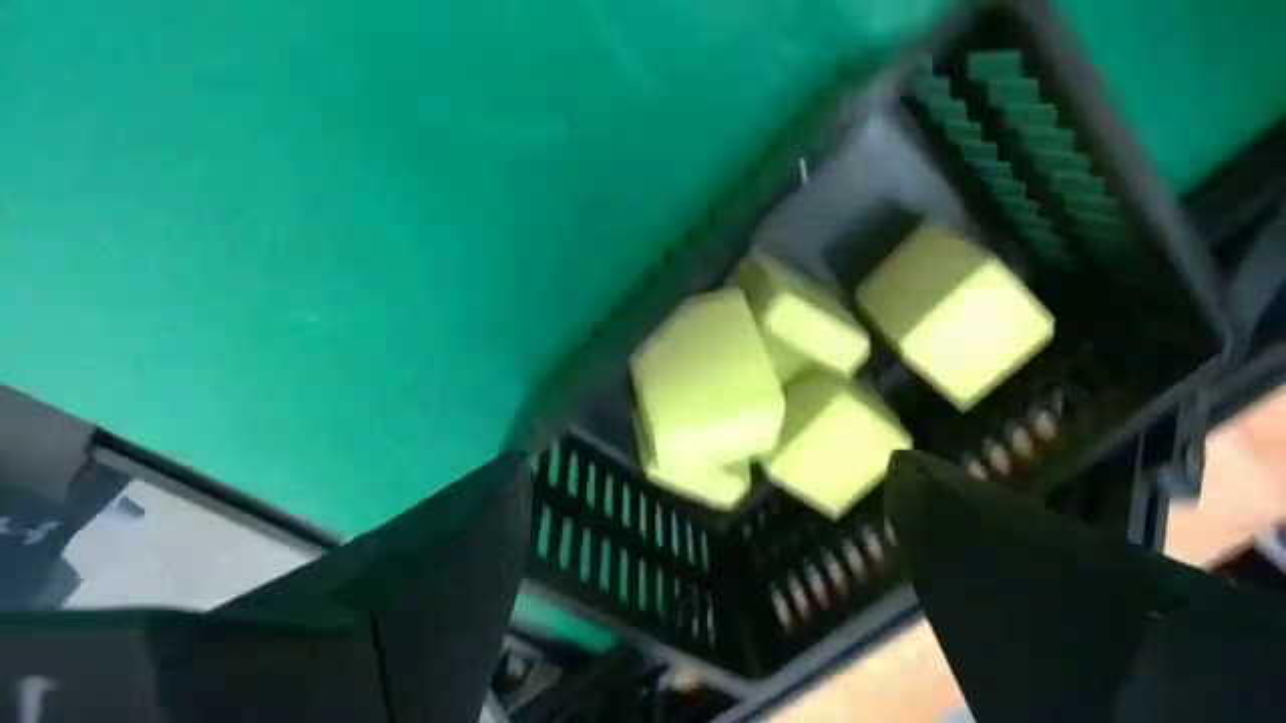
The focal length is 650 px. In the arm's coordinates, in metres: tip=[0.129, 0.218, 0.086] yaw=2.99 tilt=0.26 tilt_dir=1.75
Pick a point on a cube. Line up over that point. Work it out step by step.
Cube: pixel (712, 402)
Spot straight below the gripper: (659, 249)
Gap right in the picture ≈ 0.009 m
Gap up in the picture ≈ -0.022 m
Picture right, in the arm's axes = (cos(yaw), sin(yaw)) = (cos(2.99), sin(2.99)) = (-0.989, 0.151)
Picture up, in the arm's axes = (-sin(yaw), cos(yaw)) = (-0.151, -0.989)
Move = gap right * picture right + gap up * picture up = 0.009 * (-0.989, 0.151) + (-0.022) * (-0.151, -0.989) = (-0.006, 0.023) m
Goal = tip + move = (0.129, 0.218) + (-0.006, 0.023) = (0.123, 0.241) m
Distance to move = sqrt((-0.006)^2 + 0.023^2) = 0.024 m
Already lined up (within 0.02 m)? 0.024 >= 0.02, so no
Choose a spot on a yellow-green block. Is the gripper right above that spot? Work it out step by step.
Yellow-green block: pixel (961, 320)
Spot straight below the gripper: (659, 249)
Gap right in the picture ≈ 0.074 m
Gap up in the picture ≈ -0.006 m
Picture right, in the arm's axes = (cos(yaw), sin(yaw)) = (cos(2.99), sin(2.99)) = (-0.989, 0.151)
Picture up, in the arm's axes = (-sin(yaw), cos(yaw)) = (-0.151, -0.989)
Move = gap right * picture right + gap up * picture up = 0.074 * (-0.989, 0.151) + (-0.006) * (-0.151, -0.989) = (-0.072, 0.017) m
Goal = tip + move = (0.129, 0.218) + (-0.072, 0.017) = (0.057, 0.235) m
Distance to move = sqrt((-0.072)^2 + 0.017^2) = 0.074 m
Lined up (within 0.02 m)? 0.074 >= 0.02, so no
